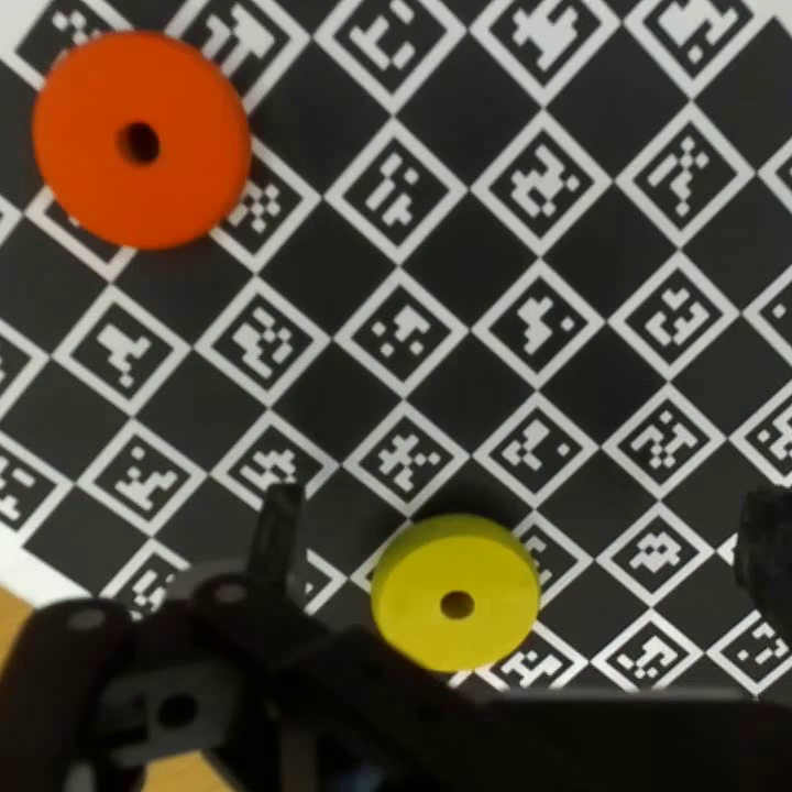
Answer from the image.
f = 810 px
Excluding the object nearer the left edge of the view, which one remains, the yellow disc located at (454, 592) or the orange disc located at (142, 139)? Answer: the yellow disc
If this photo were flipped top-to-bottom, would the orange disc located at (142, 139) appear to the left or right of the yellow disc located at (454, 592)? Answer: left
